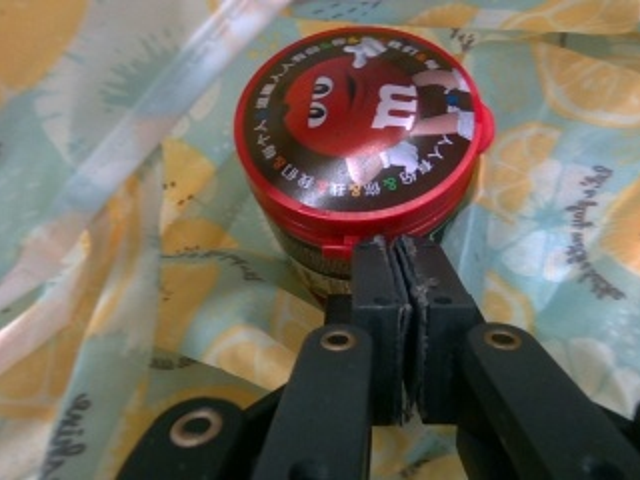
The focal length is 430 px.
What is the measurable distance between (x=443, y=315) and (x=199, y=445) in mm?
41

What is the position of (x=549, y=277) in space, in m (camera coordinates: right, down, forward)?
(0.069, 0.011, 0.125)

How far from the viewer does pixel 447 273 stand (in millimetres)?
79

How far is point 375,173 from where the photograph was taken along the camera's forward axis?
0.316 ft

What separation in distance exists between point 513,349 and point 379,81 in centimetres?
7.0

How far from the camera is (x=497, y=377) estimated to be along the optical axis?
59 millimetres

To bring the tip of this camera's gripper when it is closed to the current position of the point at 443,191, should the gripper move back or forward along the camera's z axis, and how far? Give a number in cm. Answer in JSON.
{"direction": "back", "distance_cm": 2.2}

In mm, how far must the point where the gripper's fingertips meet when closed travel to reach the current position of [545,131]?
73

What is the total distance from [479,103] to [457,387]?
62 millimetres

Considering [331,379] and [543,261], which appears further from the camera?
[543,261]

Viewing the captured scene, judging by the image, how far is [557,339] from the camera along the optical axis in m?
0.111

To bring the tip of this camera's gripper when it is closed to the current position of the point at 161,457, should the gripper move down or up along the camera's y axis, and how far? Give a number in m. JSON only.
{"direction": "down", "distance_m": 0.020}

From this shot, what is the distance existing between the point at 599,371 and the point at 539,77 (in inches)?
3.80

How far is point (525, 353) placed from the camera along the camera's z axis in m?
0.064

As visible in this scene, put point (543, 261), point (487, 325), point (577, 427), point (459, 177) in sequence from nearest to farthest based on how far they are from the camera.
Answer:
point (577, 427) → point (487, 325) → point (459, 177) → point (543, 261)

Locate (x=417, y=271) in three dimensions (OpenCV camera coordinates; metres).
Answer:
(0.018, 0.006, 0.080)

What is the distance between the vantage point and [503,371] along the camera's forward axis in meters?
0.060

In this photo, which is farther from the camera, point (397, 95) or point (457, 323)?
point (397, 95)

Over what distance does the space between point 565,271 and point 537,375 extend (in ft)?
0.257

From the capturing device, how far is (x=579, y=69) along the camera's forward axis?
13.7cm

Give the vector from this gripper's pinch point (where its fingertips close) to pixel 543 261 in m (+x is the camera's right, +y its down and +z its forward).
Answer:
(0.048, 0.000, 0.016)

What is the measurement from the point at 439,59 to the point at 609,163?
7.3 centimetres

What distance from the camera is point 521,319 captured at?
4.81 inches

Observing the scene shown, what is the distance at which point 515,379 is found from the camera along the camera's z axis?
0.193 feet

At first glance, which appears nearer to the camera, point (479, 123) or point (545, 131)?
point (479, 123)

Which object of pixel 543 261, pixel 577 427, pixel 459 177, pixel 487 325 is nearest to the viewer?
pixel 577 427

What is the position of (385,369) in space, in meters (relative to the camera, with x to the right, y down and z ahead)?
(0.011, 0.022, 0.073)
